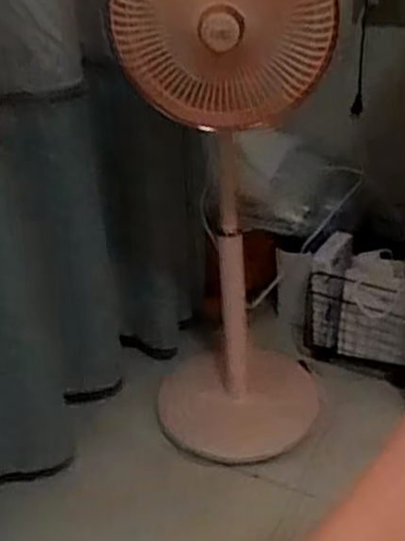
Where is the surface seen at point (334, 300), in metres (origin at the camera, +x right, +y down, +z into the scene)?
(0.265, 0.060, 1.369)

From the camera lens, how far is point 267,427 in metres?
1.29

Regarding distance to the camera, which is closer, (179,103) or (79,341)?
(179,103)

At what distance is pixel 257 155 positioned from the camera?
1537 mm

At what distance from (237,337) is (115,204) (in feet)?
1.16

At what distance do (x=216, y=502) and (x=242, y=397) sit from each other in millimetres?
228

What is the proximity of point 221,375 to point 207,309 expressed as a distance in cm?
18.1

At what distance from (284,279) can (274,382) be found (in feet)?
0.71

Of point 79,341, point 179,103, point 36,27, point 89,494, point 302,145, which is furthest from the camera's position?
point 302,145

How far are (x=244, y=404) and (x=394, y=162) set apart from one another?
569 mm

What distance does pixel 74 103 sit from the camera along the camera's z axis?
104.0cm

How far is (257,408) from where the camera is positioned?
4.358 ft

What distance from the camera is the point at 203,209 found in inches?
52.88

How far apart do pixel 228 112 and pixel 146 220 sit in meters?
0.42

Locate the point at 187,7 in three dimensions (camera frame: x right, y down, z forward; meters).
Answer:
(-0.017, -0.315, 0.851)

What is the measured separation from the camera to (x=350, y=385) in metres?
1.37

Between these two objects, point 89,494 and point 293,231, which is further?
point 293,231

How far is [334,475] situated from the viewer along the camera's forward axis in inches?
48.11

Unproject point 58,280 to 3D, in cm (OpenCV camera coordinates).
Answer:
(-26.1, 2.0, 127.1)

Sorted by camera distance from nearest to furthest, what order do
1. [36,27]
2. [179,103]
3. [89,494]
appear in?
[179,103] → [36,27] → [89,494]

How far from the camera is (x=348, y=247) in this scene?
136.3 centimetres

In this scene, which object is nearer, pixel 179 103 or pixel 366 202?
pixel 179 103

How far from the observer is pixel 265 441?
1272 mm
